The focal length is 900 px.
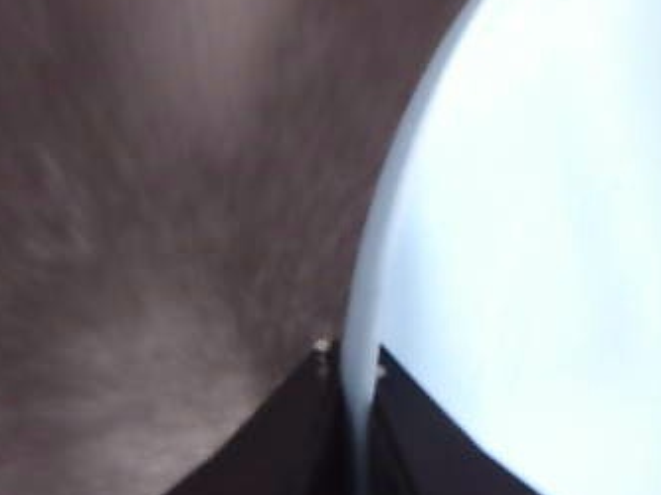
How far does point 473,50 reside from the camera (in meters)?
0.15

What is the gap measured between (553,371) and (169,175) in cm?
8.9

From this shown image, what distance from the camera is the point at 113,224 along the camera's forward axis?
191mm

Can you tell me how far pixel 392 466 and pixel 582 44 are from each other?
105 millimetres

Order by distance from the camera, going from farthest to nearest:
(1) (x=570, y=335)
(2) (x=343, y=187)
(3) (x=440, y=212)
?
(2) (x=343, y=187) > (1) (x=570, y=335) > (3) (x=440, y=212)

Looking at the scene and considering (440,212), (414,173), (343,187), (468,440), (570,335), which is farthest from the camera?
(343,187)

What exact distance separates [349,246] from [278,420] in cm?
9.8

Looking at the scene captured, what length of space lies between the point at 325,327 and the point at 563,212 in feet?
0.19

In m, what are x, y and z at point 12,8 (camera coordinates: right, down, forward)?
(-0.067, -0.051, 0.190)

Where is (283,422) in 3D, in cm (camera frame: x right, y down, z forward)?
(-0.5, 2.0, 10.5)

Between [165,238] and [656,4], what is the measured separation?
112 millimetres

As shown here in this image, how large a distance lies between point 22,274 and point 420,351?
8.6 cm

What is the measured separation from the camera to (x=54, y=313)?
0.613ft

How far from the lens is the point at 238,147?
0.646ft

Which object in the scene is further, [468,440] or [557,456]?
[557,456]

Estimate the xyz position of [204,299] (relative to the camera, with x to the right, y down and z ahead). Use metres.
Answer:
(-0.027, 0.011, 0.193)

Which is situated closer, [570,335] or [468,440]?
[468,440]

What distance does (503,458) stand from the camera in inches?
6.42

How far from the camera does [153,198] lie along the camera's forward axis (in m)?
0.19

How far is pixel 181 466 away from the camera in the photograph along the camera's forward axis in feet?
0.63

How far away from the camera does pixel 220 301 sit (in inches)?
7.64

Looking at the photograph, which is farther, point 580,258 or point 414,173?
point 580,258

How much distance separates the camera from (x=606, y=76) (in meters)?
0.17
